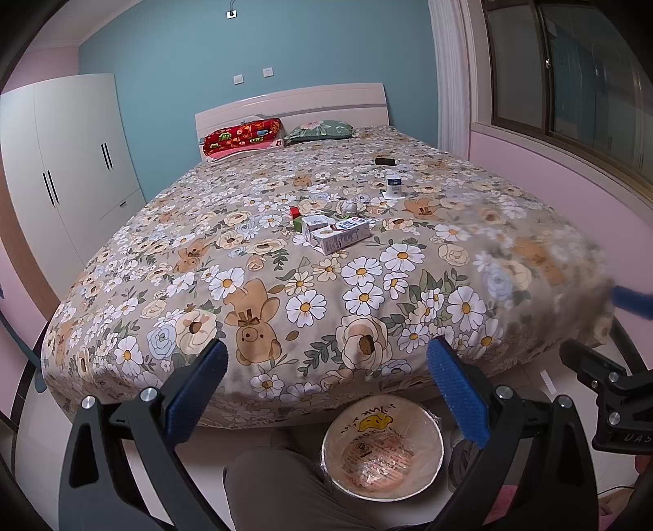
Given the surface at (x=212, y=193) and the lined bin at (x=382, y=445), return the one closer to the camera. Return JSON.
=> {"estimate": "lined bin at (x=382, y=445)"}
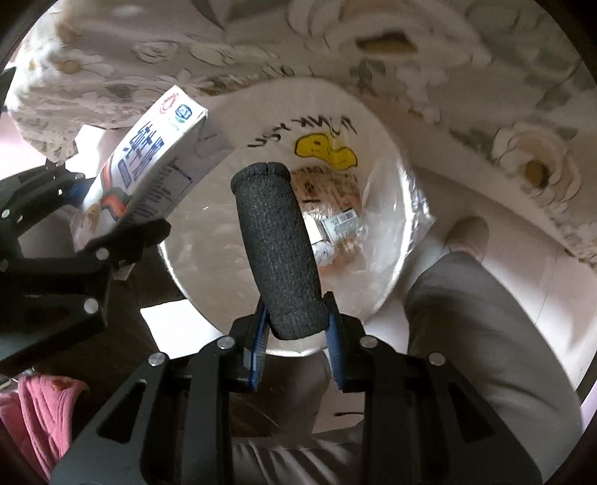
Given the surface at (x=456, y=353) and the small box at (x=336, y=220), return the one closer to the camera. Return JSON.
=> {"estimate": "surface at (x=456, y=353)"}
